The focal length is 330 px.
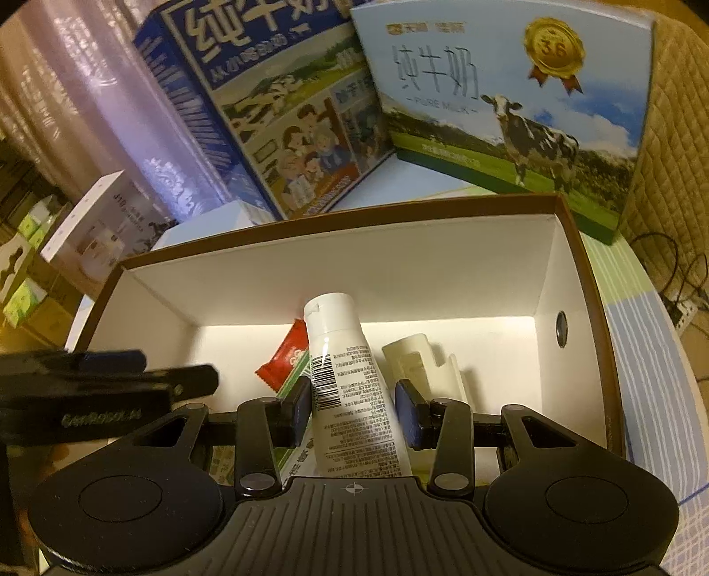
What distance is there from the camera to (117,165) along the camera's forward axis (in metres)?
1.142

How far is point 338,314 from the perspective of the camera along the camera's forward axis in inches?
5.83

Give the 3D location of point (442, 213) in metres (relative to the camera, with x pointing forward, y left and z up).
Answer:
(0.161, -0.045, 0.048)

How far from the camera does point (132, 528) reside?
0.037 meters

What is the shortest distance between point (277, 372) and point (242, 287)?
72 mm

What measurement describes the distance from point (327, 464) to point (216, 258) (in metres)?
0.163

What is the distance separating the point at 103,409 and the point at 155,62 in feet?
0.934

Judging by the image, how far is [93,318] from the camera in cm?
21.9

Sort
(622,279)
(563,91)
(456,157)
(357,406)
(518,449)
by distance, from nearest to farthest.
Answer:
(518,449) < (357,406) < (563,91) < (622,279) < (456,157)

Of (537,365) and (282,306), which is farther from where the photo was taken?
(282,306)

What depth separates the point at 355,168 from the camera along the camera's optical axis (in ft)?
1.190

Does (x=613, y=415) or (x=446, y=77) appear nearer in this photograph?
(x=613, y=415)

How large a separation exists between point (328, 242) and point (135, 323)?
0.211m

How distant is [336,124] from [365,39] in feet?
0.334

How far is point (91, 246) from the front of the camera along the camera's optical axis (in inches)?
14.55

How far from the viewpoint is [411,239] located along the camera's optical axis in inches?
7.02

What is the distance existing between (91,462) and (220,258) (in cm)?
18.6

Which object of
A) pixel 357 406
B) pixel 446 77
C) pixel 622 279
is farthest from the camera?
pixel 446 77

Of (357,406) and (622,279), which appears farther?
(622,279)

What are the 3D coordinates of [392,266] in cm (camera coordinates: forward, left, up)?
(20.3, -2.3, 2.5)

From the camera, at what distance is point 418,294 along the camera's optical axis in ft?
0.739

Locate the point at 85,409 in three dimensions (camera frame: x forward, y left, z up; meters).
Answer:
(0.086, 0.097, -0.037)

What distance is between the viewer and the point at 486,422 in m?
0.087
